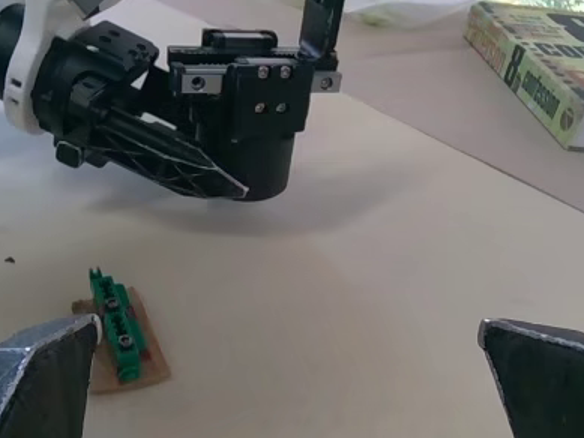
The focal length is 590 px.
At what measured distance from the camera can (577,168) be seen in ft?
1.339

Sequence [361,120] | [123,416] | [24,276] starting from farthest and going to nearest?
[361,120] → [24,276] → [123,416]

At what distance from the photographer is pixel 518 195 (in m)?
0.365

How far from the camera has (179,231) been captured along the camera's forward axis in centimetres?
28.5

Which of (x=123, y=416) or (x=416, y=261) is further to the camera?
(x=416, y=261)

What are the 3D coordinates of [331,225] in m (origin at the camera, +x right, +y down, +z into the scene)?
(0.020, 0.004, 0.308)

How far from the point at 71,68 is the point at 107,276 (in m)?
0.095

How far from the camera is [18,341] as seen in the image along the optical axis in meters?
0.077

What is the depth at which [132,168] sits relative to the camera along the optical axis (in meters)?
0.270

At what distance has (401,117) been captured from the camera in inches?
17.11

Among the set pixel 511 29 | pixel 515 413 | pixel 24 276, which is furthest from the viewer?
pixel 511 29

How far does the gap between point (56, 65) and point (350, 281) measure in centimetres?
16.2

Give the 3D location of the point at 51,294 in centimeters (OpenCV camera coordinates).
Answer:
(-9.9, 3.1, 23.6)

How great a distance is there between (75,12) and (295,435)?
0.196m

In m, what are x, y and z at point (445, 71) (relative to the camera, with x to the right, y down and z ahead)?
(0.131, -0.126, 0.529)

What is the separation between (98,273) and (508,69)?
1.364ft

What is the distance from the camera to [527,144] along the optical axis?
16.81 inches

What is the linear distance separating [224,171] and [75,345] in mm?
185

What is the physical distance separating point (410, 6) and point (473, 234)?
326 mm

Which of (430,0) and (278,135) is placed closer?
(278,135)

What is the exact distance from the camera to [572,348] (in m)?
0.080

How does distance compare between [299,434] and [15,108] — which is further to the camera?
[15,108]

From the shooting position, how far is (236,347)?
228 millimetres
